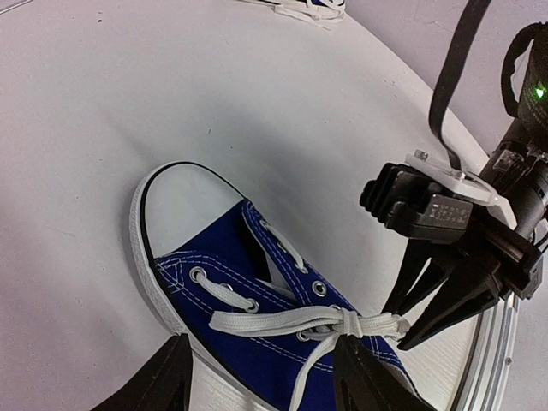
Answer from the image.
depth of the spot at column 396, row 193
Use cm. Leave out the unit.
11.0
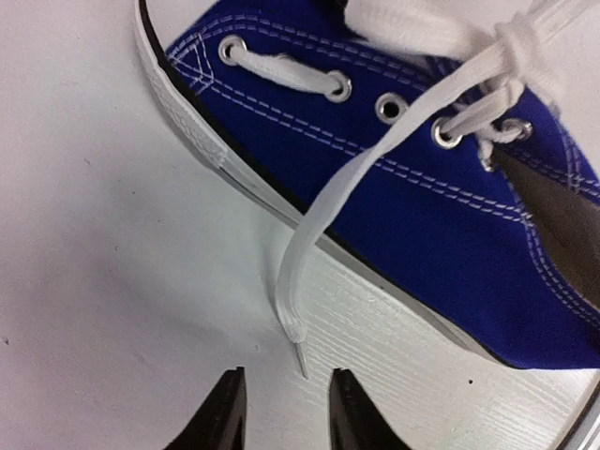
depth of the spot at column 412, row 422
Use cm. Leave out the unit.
12.6
